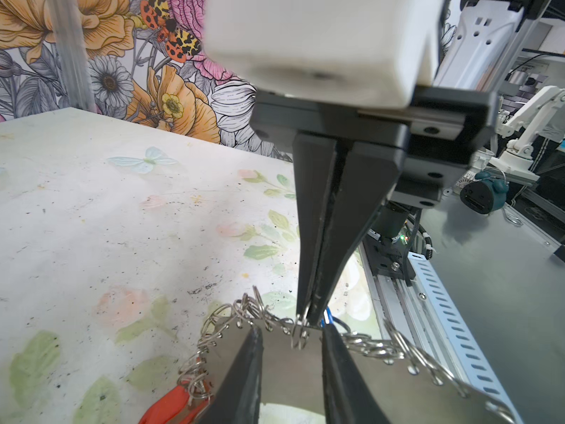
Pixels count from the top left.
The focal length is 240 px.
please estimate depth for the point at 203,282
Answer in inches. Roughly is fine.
Close to 11 in.
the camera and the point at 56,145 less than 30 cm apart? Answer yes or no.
No
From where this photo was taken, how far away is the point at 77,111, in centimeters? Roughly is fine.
Estimated at 60 cm.
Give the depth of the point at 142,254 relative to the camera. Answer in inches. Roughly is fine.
It's 12 in away.
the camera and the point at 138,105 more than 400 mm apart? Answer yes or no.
Yes
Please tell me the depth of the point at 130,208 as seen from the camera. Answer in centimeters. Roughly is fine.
36 cm, roughly.
